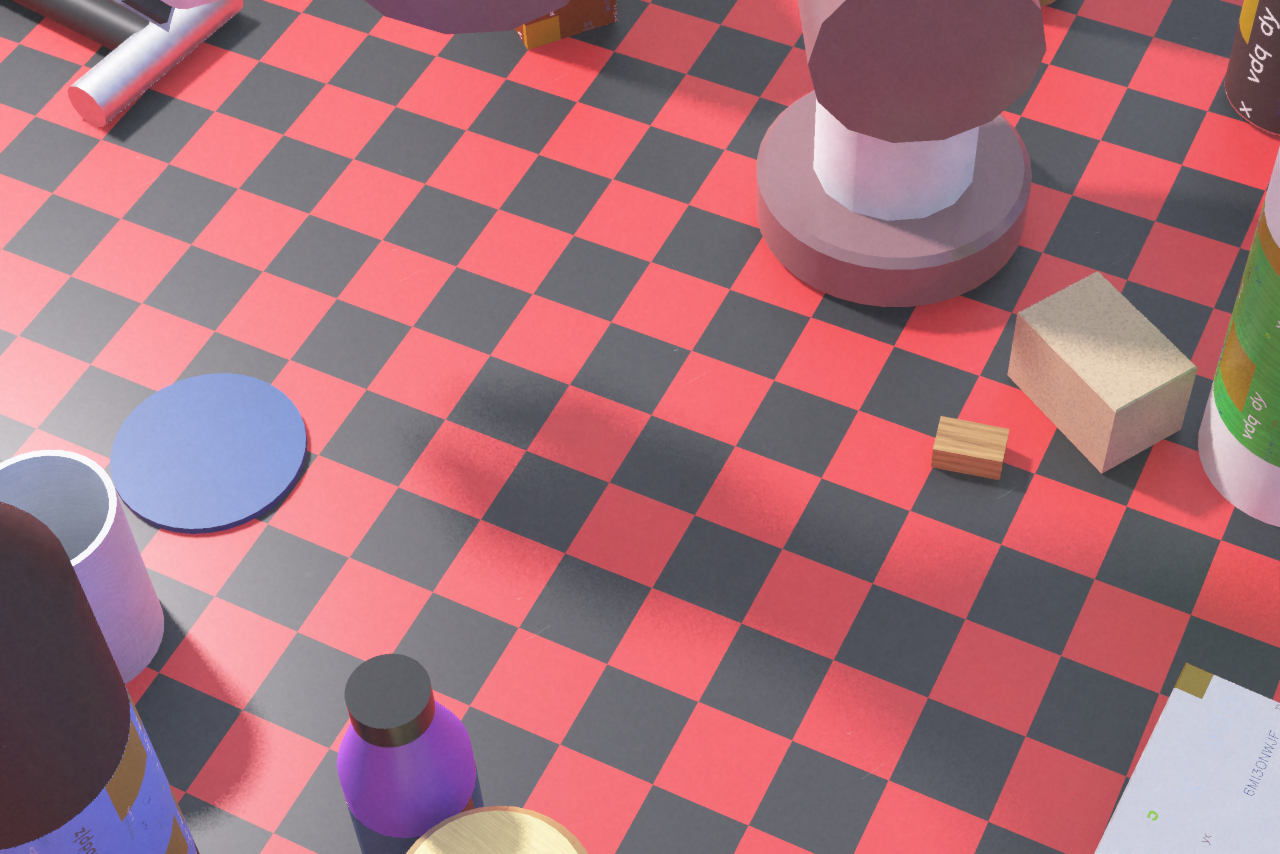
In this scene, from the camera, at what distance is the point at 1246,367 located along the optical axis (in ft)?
2.919

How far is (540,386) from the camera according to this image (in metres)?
1.004

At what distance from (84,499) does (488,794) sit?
214 millimetres

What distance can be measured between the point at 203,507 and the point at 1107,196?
47.5 centimetres

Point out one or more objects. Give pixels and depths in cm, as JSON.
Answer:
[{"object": "block", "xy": [969, 448], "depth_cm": 95.5}, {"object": "coaster", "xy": [208, 453], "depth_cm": 98.1}]

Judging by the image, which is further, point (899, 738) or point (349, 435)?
point (349, 435)

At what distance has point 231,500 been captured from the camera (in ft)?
3.162

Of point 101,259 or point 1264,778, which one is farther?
point 101,259

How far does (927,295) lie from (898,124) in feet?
0.351

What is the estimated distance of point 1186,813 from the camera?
0.809 m

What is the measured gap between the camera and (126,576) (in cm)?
87.3

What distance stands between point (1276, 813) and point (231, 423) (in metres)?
0.498

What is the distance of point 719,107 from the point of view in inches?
43.99

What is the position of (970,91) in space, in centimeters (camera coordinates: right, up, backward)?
(14.6, 14.8, -92.8)

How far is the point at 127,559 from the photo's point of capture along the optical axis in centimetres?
87.2

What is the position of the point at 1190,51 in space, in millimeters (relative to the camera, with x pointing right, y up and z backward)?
(296, 202, -1131)

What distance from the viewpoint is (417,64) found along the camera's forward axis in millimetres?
1147

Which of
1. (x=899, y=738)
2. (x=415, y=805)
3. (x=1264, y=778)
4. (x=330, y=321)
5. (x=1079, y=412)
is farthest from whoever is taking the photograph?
(x=330, y=321)
